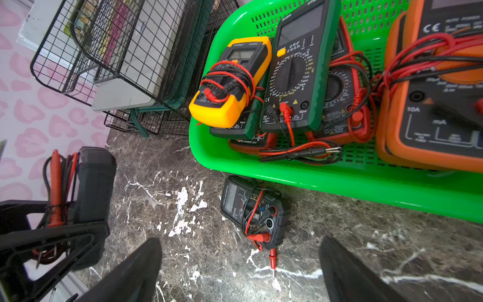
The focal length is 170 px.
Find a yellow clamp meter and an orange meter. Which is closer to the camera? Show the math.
Yellow clamp meter: at (225, 93), depth ≈ 19.7 cm
Orange meter: at (426, 139), depth ≈ 13.5 cm
Depths: 13.5 < 19.7
Answer: orange meter
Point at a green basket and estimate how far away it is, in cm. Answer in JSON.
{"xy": [371, 14], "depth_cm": 23.5}
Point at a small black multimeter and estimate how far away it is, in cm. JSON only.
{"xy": [307, 28], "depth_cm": 21.7}
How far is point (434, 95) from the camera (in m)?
0.137
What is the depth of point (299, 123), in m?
0.194
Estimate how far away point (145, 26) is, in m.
0.216
